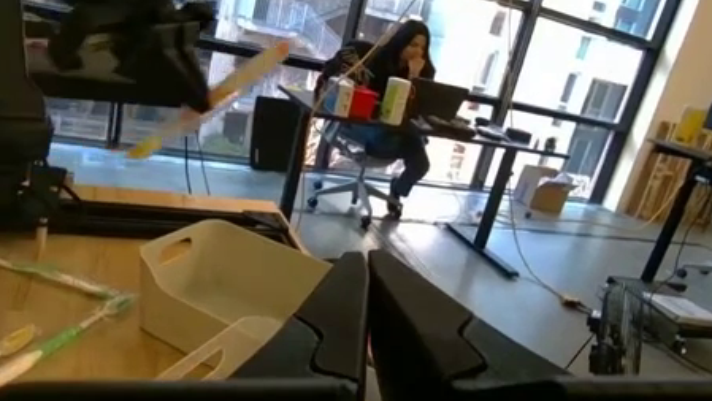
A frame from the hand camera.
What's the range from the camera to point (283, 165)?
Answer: Approximately 3.63 meters.
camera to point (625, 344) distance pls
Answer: Its depth is about 1.75 meters.
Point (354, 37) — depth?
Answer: It's 3.69 meters away.
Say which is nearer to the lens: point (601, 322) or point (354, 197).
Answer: It's point (601, 322).
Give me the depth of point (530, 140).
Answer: It's 3.07 meters away.
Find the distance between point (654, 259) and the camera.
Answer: It's about 3.23 meters away.
